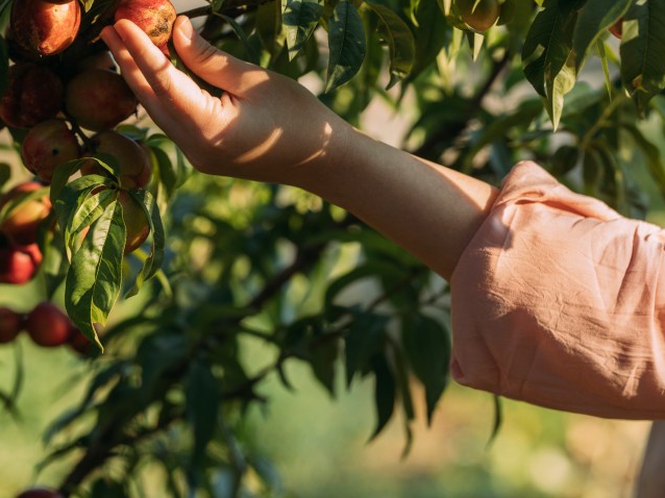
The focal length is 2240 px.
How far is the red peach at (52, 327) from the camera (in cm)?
210.7
